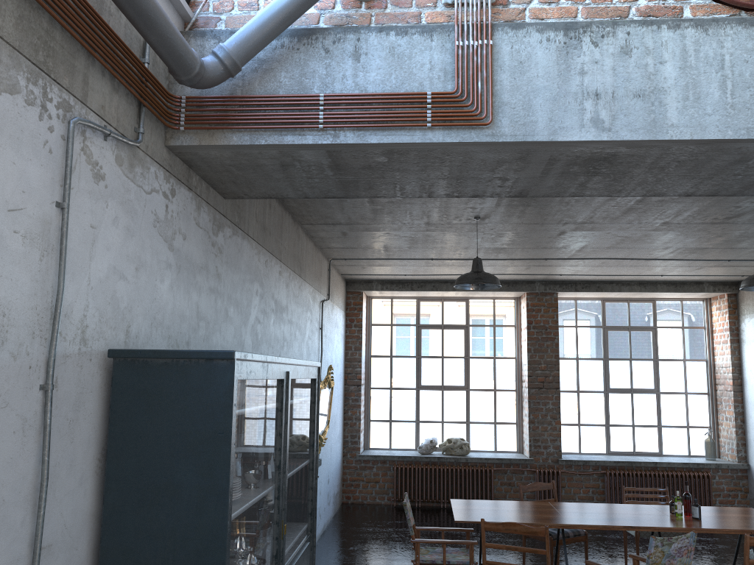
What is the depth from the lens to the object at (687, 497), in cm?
634.3
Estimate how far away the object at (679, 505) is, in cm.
630.5
